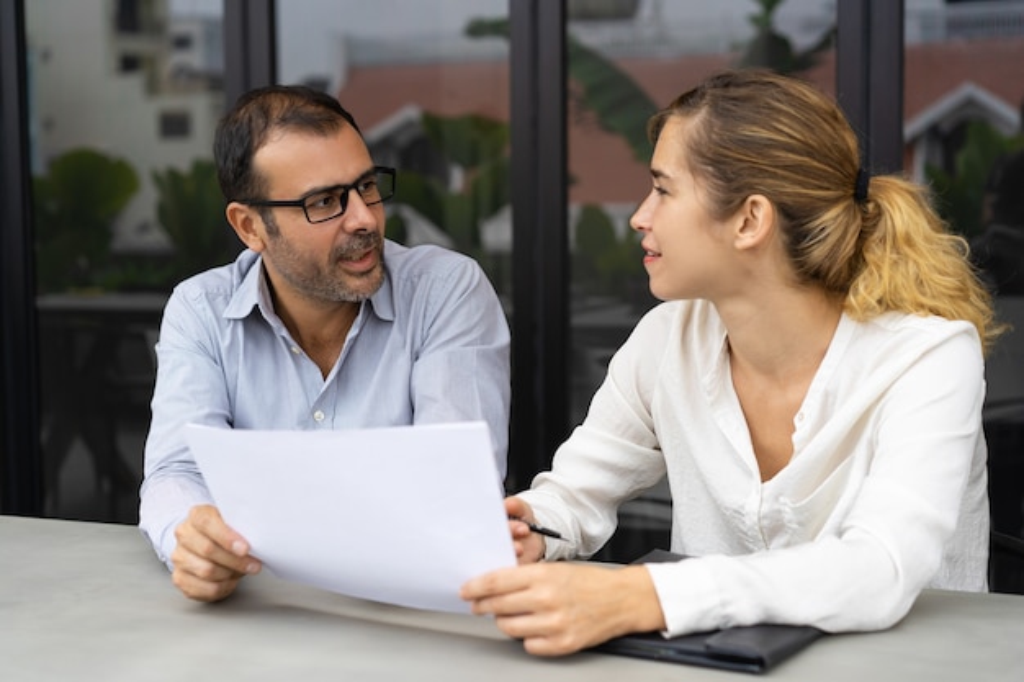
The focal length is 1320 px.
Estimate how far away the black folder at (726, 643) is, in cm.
142.4
